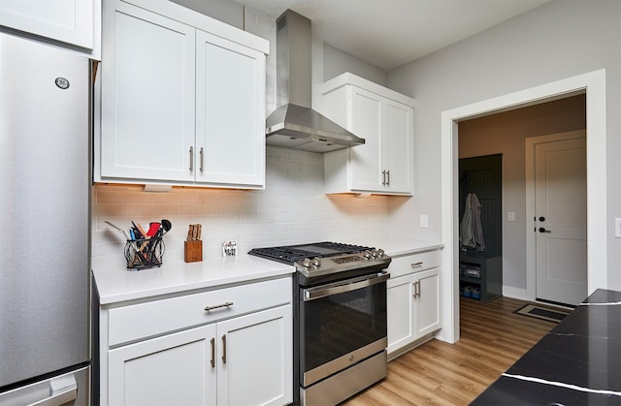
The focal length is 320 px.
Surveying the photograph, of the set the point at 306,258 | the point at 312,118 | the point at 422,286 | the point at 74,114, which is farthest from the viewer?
the point at 422,286

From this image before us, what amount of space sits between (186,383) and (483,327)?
118 inches

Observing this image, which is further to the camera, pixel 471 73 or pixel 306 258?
pixel 471 73

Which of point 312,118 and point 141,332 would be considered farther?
point 312,118

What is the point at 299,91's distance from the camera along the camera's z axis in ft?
8.10

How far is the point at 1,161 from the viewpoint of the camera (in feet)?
2.95

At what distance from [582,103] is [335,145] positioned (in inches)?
129

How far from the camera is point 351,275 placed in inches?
80.4

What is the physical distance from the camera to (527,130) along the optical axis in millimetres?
4199

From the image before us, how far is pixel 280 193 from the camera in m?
2.54

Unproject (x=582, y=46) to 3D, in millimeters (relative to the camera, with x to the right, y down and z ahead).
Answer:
(1852, -1070, 2150)

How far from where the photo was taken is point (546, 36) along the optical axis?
7.62 ft

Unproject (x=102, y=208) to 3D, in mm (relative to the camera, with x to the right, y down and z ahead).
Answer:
(-1159, 32, 1760)

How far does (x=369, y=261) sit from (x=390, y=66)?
88.7 inches

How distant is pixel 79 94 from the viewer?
103 centimetres

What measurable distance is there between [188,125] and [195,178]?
0.97 ft

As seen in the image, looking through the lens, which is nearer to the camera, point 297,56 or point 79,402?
point 79,402

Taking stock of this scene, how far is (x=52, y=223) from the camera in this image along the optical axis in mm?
970

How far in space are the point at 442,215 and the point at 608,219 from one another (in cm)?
114

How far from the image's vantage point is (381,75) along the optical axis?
3404mm

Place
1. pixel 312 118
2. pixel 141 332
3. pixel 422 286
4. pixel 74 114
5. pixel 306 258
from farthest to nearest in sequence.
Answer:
pixel 422 286
pixel 312 118
pixel 306 258
pixel 141 332
pixel 74 114

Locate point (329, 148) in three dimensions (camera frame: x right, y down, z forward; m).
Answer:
(0.16, -0.45, 2.63)

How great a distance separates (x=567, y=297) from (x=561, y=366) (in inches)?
157
